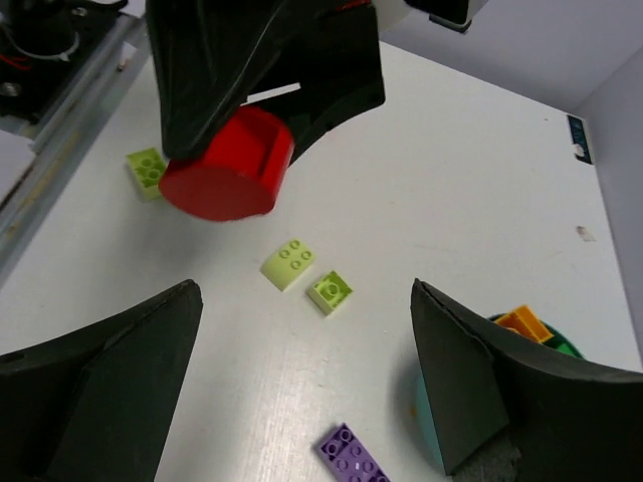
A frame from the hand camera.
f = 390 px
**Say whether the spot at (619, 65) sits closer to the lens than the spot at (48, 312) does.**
no

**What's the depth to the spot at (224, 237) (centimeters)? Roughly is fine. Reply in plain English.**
Somewhere near 41 centimetres.

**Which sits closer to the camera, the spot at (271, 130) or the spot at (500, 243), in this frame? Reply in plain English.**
The spot at (271, 130) is closest.

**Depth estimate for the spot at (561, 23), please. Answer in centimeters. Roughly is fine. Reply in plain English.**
It's 63 centimetres away.

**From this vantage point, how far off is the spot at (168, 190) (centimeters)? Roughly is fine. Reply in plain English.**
Roughly 19 centimetres.

